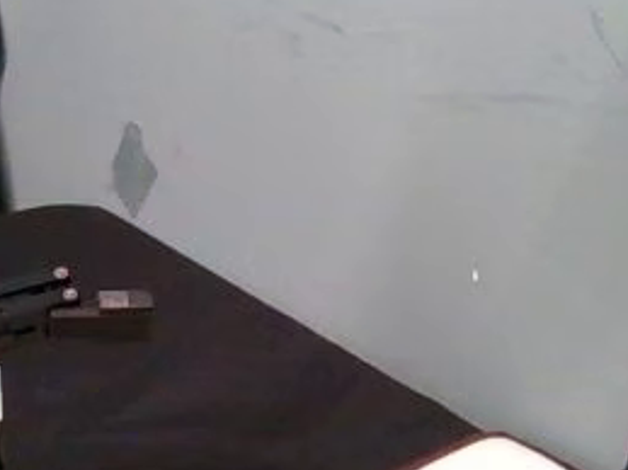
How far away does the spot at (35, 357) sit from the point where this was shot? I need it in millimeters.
548
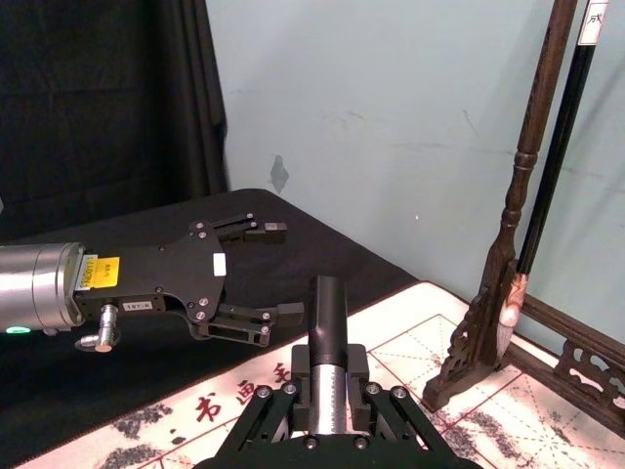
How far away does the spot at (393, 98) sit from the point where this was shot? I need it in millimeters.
457
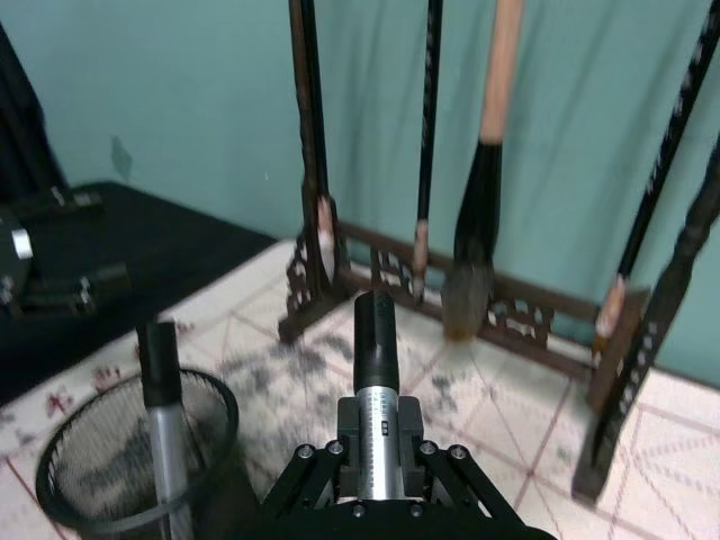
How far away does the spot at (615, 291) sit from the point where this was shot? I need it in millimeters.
233
